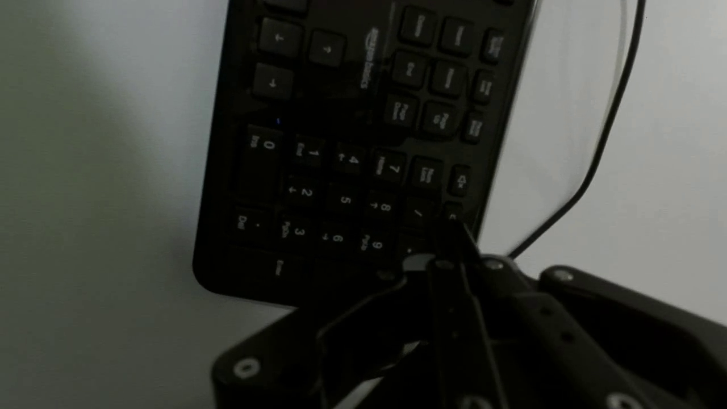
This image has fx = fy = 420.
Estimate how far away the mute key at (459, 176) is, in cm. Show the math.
Real size ≈ 1.5 cm
Endpoints: (456, 196), (462, 165)
Apparent size = √((462 − 456)² + (196 − 165)²) = 32 px
Depth = focal length × real size ÷ apparent size = 420 × 1.5 ÷ 32 = 19.7 cm
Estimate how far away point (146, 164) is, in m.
0.195
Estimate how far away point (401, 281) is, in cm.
12.5
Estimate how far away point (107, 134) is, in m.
0.188
